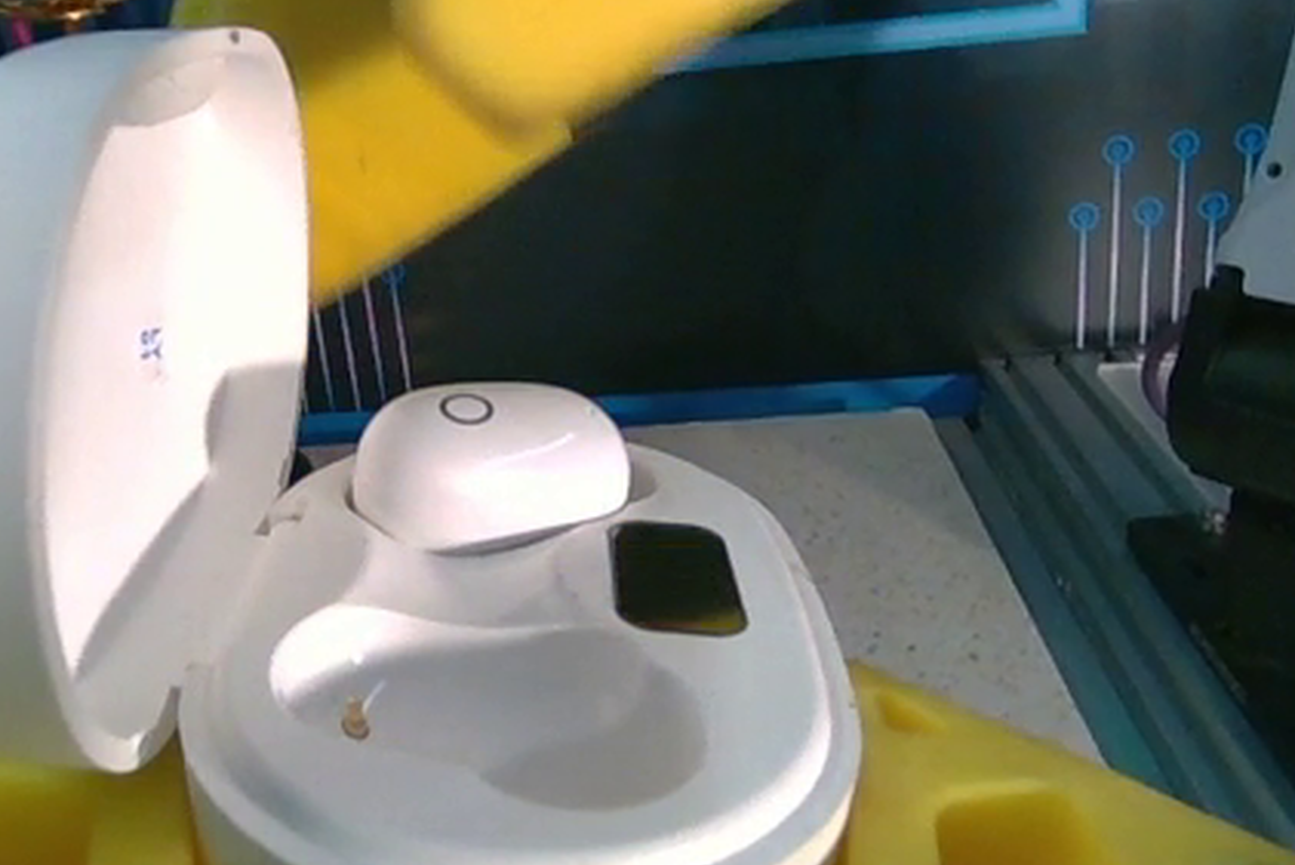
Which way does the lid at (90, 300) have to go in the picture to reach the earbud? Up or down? down
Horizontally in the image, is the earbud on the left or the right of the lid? right
